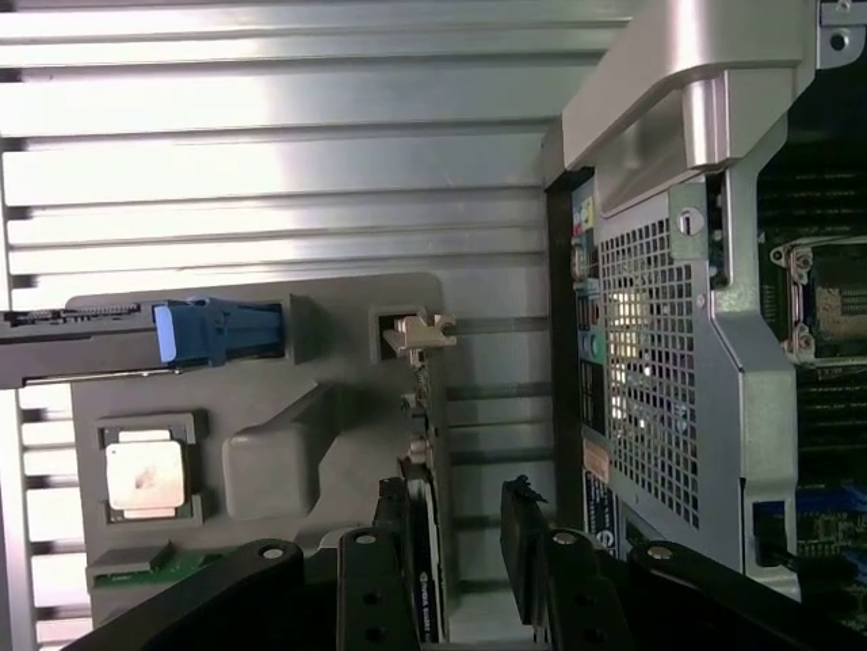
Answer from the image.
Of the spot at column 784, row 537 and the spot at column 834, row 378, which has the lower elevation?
The spot at column 834, row 378
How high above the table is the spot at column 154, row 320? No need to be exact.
16 cm
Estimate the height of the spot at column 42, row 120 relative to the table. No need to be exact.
0 cm
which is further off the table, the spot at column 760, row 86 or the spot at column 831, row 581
The spot at column 760, row 86
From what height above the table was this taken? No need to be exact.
32 cm
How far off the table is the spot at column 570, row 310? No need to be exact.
2 cm
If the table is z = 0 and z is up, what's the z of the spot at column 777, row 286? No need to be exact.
2 cm
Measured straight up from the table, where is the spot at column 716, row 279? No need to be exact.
15 cm
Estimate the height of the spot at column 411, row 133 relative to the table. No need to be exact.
0 cm
